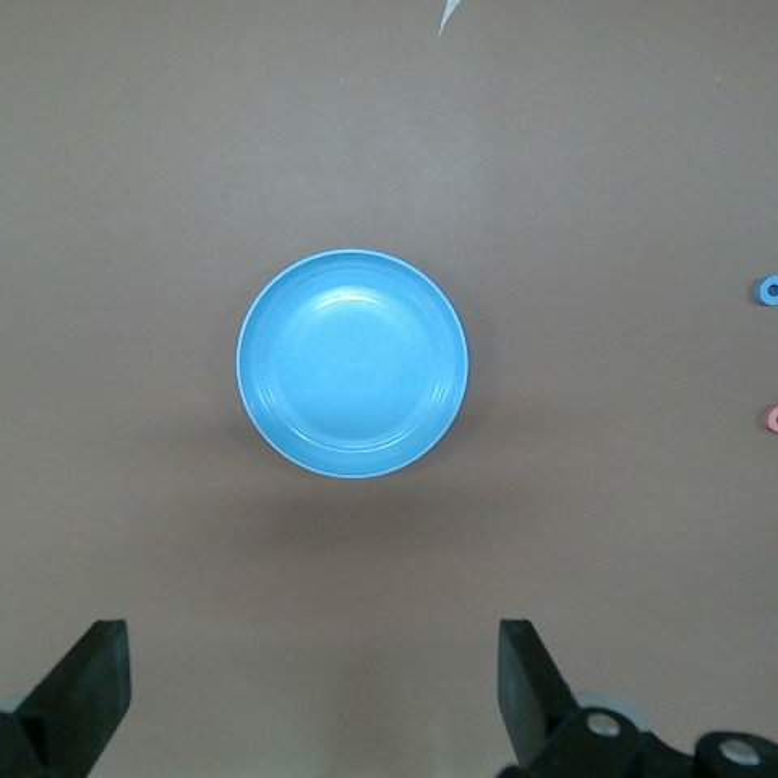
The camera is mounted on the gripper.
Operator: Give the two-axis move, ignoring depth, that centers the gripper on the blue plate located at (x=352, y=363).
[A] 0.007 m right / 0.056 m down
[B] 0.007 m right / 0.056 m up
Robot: [B]
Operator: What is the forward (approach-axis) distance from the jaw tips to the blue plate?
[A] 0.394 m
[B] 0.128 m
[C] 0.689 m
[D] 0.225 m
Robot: [A]
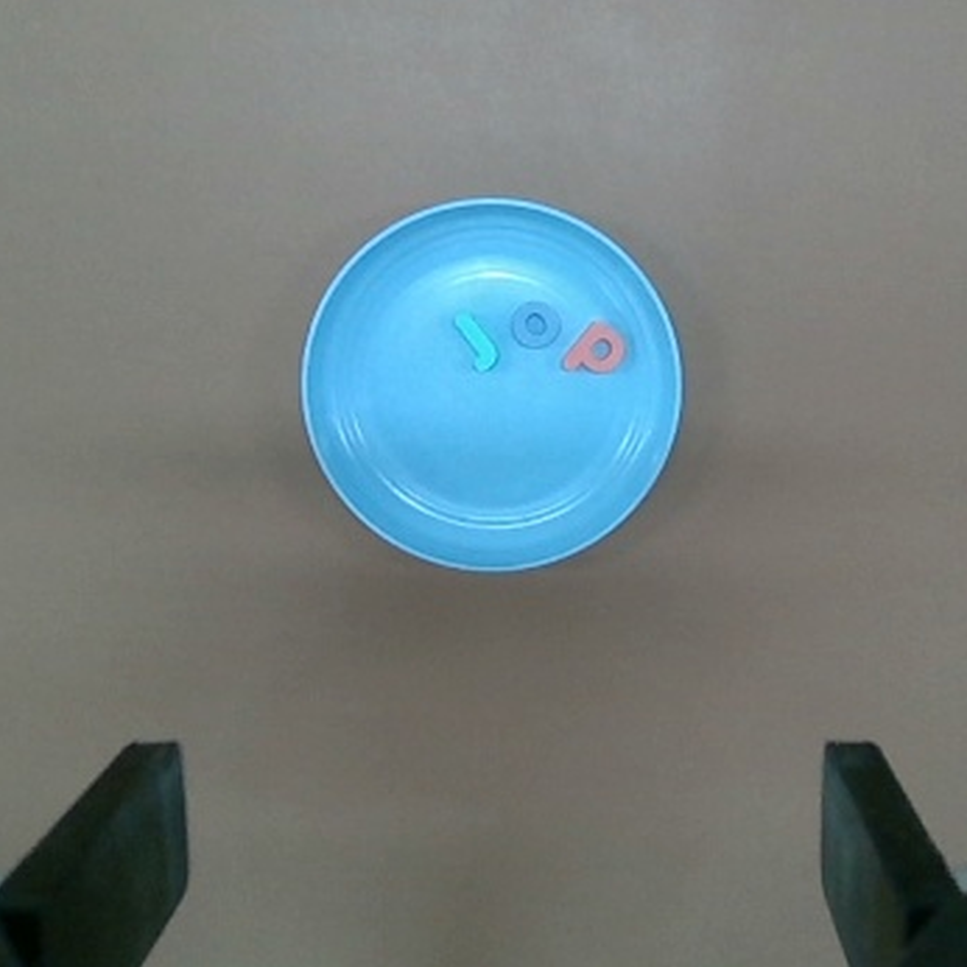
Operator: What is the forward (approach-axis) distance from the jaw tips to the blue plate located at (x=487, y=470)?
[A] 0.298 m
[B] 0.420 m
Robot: [B]
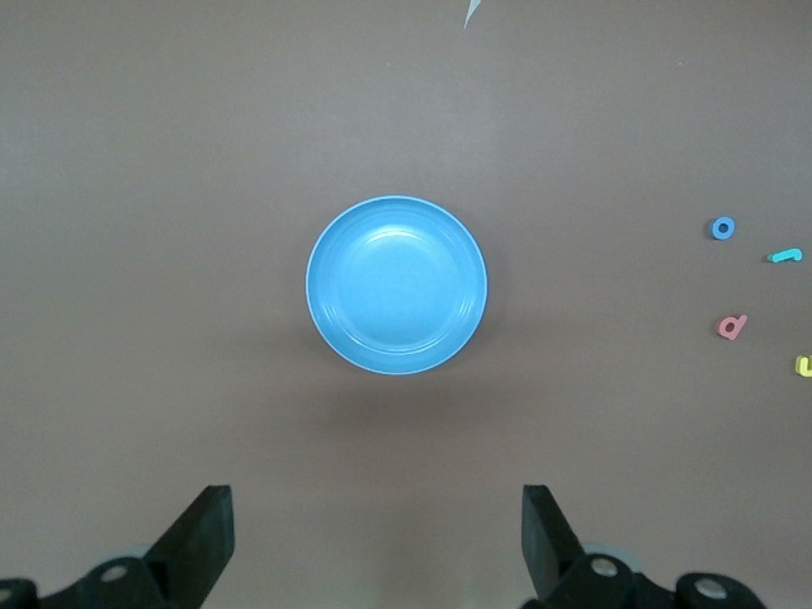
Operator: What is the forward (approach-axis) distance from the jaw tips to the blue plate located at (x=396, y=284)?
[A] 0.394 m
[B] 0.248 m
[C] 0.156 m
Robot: [A]
